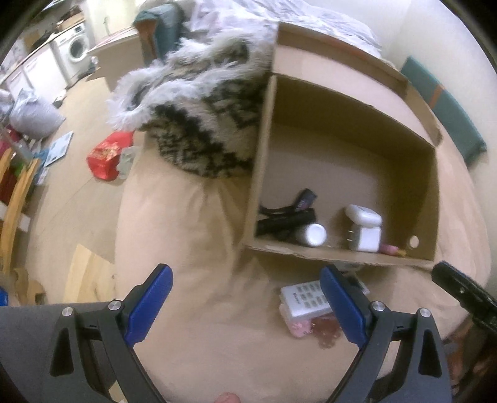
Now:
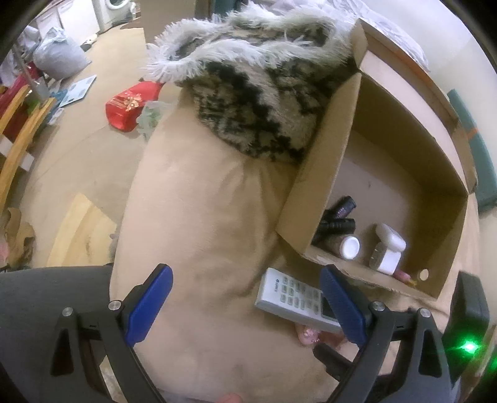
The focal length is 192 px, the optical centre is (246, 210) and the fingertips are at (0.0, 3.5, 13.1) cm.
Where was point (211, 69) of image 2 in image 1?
[159, 112]
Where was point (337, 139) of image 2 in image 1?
[261, 140]
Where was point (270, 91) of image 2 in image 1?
[208, 117]
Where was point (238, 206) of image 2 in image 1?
[205, 223]
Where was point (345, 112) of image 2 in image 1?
[265, 114]
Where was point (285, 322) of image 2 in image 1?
[272, 318]
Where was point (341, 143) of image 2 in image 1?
[263, 143]
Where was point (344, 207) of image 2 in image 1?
[303, 200]
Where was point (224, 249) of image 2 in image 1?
[200, 261]
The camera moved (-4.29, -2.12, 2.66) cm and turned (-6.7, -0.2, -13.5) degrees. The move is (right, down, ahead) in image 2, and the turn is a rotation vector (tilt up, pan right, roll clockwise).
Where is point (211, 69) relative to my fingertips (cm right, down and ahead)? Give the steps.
Match in image 1: (159, 112)
Lens distortion: too large to triangulate
Depth by eye ~ 18.1 cm
Right of the camera ~ -4.1 cm
Down from the camera ~ -16.9 cm
Offset = (right, down, depth) - fingertips = (-4.1, -16.9, 18.1) - (0.0, 3.5, 13.1) = (-4.1, -20.4, 5.0) cm
Would the fingertips close on that exact spot? no
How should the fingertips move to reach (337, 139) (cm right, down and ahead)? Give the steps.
Match in image 1: (261, 140)
Lens distortion: too large to triangulate
Depth by eye ~ 14.0 cm
Right of the camera ~ 7.6 cm
Down from the camera ~ -6.0 cm
Offset = (right, down, depth) - fingertips = (7.6, -6.0, 14.0) - (0.0, 3.5, 13.1) = (7.6, -9.5, 0.9) cm
Would the fingertips close on that exact spot? no
